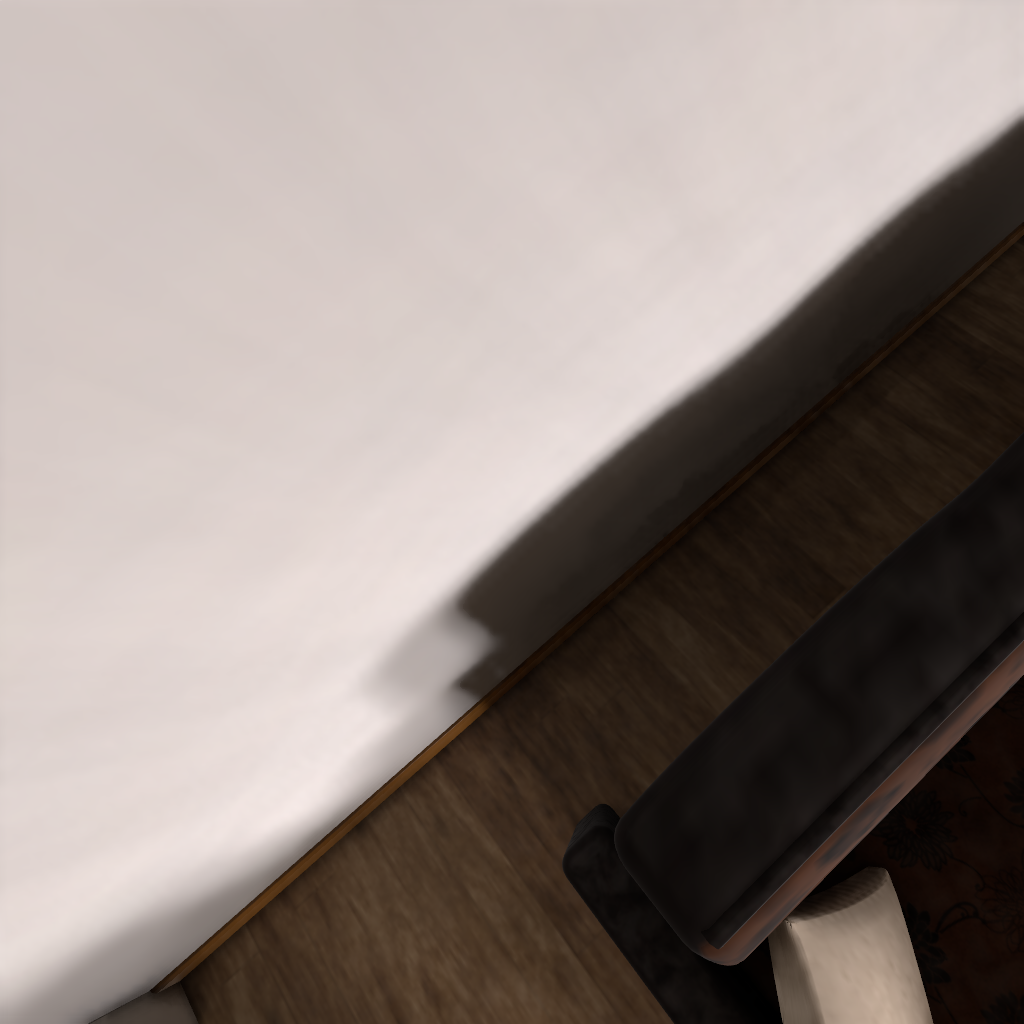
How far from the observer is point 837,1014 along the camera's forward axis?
0.815 meters

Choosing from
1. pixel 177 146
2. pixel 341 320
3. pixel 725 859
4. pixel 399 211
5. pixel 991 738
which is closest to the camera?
pixel 177 146

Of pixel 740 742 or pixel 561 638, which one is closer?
pixel 740 742

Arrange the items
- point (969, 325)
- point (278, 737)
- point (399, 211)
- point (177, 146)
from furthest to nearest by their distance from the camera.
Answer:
point (969, 325) > point (278, 737) > point (399, 211) > point (177, 146)

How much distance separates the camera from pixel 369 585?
680 millimetres

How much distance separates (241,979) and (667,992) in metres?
1.159

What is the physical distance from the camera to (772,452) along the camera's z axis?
1.729 metres

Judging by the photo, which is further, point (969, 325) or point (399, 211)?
point (969, 325)

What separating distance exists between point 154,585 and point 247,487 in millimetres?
103

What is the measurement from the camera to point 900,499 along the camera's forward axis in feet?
5.531

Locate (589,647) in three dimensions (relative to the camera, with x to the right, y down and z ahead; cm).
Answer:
(21.4, 37.3, 166.7)

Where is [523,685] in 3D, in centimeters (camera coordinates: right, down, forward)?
(3.2, 47.5, 165.7)

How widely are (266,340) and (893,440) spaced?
187.1cm

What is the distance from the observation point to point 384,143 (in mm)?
321

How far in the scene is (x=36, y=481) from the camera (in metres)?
0.328

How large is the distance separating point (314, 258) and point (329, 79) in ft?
0.289

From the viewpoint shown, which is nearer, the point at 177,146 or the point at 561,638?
the point at 177,146

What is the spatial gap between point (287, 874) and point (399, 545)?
4.143ft

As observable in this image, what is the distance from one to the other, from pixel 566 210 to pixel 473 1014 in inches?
66.75

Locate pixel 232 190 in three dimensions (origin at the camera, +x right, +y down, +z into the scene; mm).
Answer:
(-133, -153, 288)

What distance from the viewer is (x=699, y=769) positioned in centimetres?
68.5

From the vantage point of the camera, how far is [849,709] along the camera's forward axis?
2.202 ft

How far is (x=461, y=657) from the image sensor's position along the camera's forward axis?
115.2 cm
